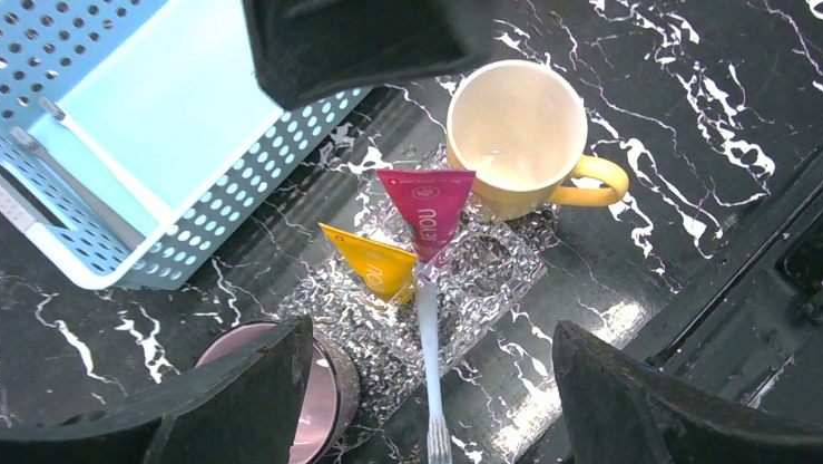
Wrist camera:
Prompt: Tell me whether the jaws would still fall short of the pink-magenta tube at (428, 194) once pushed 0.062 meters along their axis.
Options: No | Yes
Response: Yes

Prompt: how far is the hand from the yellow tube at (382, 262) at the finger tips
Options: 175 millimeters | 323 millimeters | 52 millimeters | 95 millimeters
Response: 95 millimeters

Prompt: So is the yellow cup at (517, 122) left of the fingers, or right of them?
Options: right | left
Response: right

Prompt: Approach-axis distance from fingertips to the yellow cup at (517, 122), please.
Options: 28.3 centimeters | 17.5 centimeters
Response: 17.5 centimeters

